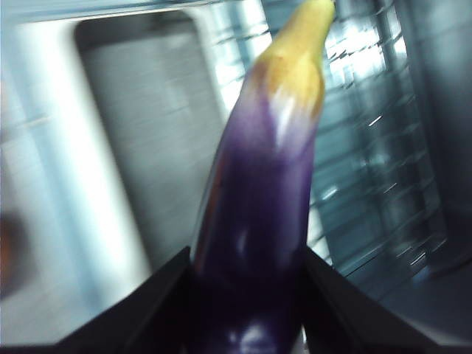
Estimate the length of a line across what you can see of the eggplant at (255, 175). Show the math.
Physical size ≈ 2.9 cm
Edges: (211, 171), (310, 182)
Size in pixels = √((310 − 211)² + (182 − 171)²) = 100 px
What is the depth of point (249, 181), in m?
0.09
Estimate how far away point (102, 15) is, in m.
0.23
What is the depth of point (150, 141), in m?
0.25
